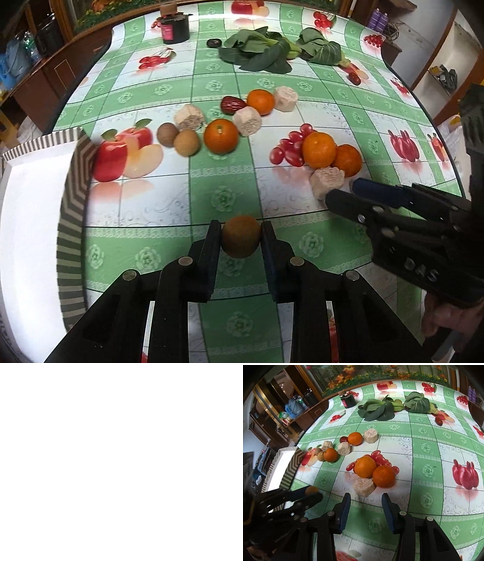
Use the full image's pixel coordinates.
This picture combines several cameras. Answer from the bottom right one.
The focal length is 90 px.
Operator: Judging by the image, how wide do you think the orange located at (383,476) is? Answer in a sentence.
Robot: Width-wise, the orange located at (383,476) comes in at 3.3 centimeters.
Operator: What depth would a depth sensor at the camera report for the orange located at (383,476)? Answer in a sentence.
Robot: The orange located at (383,476) sits 12.1 centimeters from the camera.
